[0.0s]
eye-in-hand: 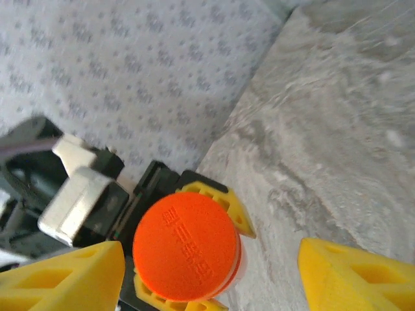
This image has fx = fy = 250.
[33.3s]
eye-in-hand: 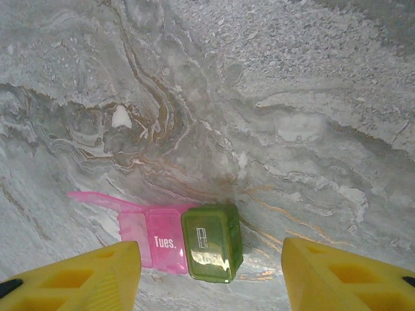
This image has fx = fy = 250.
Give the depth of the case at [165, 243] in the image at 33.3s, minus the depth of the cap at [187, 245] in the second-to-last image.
3.9 centimetres
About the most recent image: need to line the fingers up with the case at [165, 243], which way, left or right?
Left
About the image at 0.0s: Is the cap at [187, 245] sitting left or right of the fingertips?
Left
